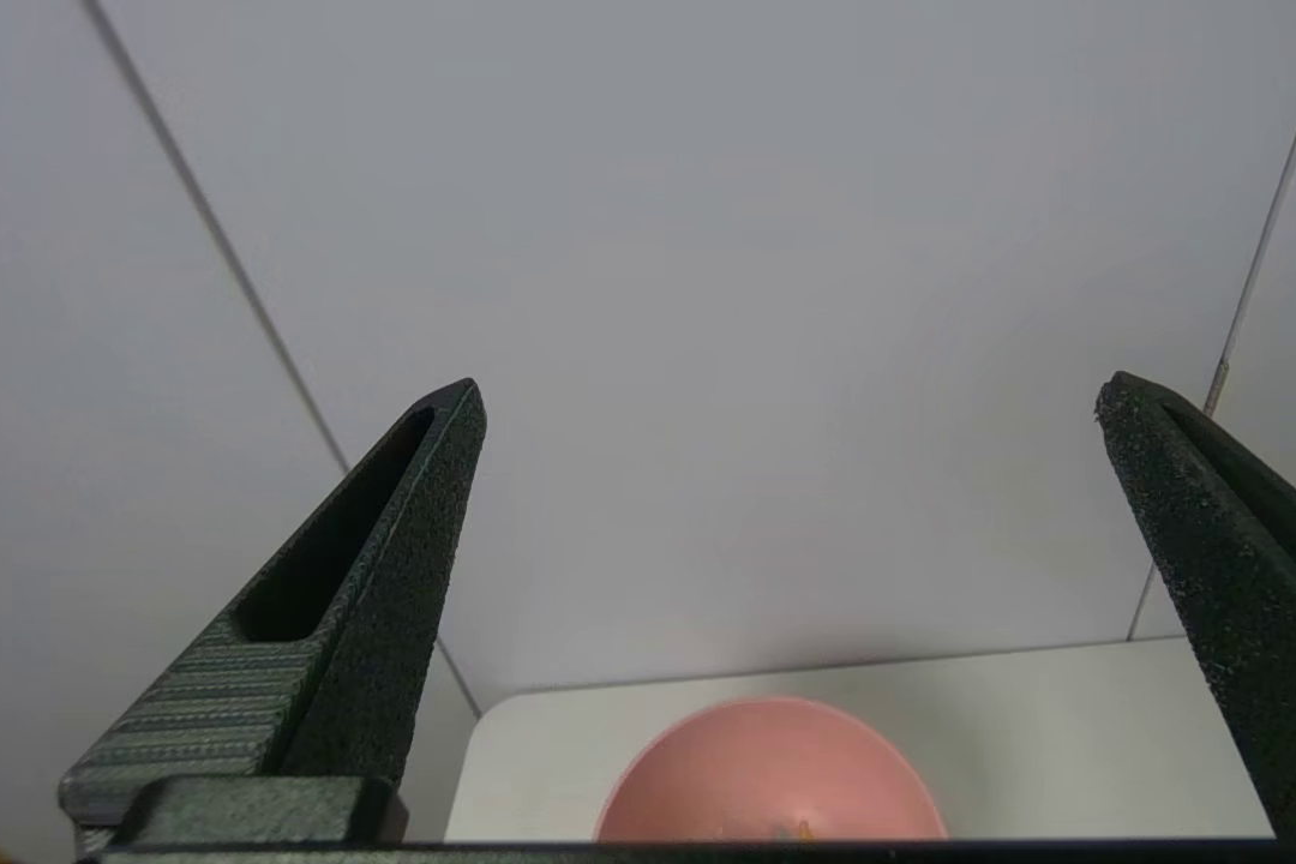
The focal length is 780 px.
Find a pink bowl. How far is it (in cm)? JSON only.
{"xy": [775, 763], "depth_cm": 38.4}
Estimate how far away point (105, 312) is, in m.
0.299
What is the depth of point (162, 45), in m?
0.247
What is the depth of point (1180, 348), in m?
0.331
